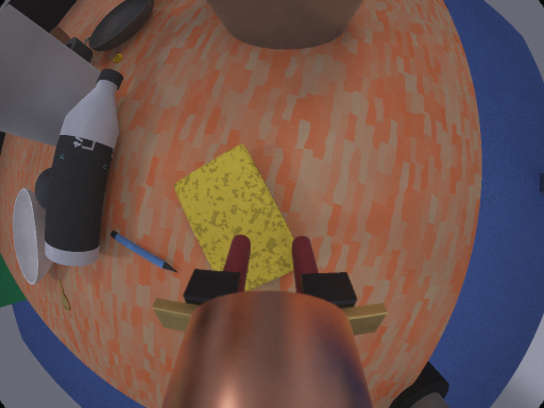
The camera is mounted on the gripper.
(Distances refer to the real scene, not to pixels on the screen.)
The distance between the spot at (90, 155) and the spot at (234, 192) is 14 centimeters.
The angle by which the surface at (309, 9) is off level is 81 deg.
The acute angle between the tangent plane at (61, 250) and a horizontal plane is 36 deg.
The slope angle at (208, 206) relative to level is 0 deg.
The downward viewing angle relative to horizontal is 85 deg.
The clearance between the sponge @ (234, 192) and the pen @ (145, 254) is 4 centimeters.
